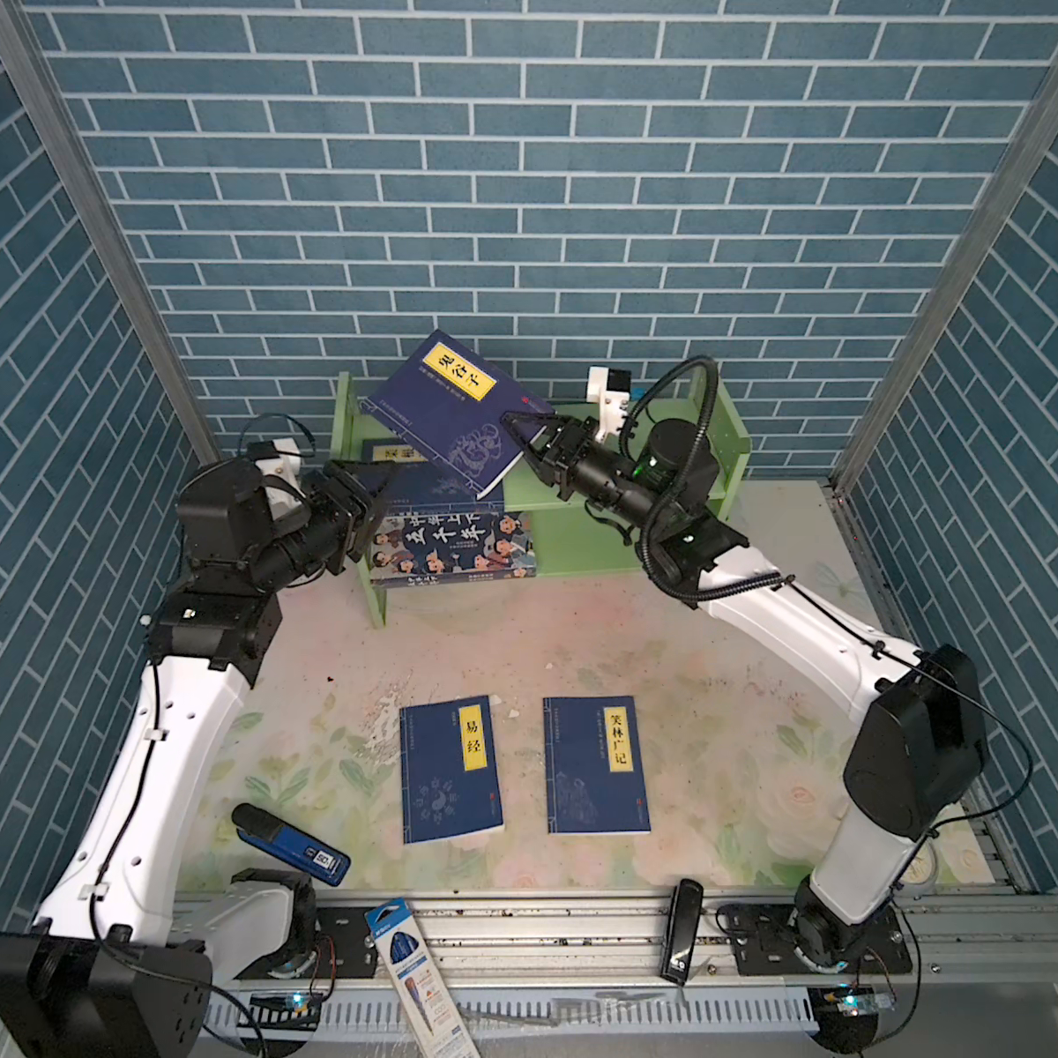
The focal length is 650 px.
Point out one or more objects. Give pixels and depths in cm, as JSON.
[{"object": "dark blue book", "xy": [417, 722], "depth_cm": 92.8}, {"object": "green two-tier shelf", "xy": [377, 604], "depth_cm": 97.9}, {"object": "blue handheld device", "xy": [270, 832], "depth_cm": 79.3}]
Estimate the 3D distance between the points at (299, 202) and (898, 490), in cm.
105.5
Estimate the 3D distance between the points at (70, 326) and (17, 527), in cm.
28.4
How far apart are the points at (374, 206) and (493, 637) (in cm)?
64.8
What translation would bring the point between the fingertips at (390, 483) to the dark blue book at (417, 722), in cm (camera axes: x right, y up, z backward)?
-0.3, -32.2, -22.8
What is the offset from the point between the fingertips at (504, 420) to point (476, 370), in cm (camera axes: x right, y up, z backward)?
-3.2, 6.1, -2.6
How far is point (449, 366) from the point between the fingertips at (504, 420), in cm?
10.1
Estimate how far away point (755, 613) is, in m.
0.558
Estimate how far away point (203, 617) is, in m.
0.501
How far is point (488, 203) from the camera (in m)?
0.888
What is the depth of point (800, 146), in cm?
83.2
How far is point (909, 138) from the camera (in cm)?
83.2
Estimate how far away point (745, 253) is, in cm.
94.1
